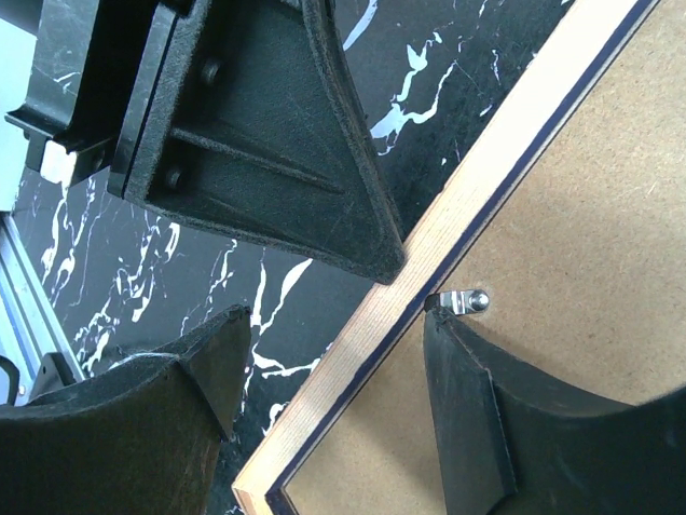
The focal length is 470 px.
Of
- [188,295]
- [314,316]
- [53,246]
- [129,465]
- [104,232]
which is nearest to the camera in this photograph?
[129,465]

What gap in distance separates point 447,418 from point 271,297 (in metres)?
0.125

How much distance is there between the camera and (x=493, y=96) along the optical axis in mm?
158

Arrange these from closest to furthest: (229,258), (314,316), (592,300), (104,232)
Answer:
(592,300)
(314,316)
(229,258)
(104,232)

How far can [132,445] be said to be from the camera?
0.235ft

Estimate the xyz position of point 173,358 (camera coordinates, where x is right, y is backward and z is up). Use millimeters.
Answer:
(-35, -98, -21)

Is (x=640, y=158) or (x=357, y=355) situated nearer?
(x=640, y=158)

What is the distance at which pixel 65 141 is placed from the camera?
4.01 inches

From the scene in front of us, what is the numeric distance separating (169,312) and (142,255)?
49mm

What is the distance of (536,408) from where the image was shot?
64 millimetres

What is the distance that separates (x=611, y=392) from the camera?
0.390 feet

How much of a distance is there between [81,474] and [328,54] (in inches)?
3.74

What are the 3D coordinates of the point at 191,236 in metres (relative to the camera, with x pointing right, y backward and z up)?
(-0.085, -0.266, 0.012)

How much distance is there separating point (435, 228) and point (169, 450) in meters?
0.097

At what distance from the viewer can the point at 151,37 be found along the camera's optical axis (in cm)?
10.0

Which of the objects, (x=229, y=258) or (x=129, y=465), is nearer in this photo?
(x=129, y=465)

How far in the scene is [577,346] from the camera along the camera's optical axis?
0.411ft

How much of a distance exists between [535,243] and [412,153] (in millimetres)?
62

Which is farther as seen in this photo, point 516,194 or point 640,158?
point 516,194

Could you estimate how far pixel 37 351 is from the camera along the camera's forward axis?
1.316 ft

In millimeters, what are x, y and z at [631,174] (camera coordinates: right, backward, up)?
(77, -121, 22)

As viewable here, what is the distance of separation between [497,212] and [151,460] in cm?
11.4

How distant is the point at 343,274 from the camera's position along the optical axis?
19.3 cm
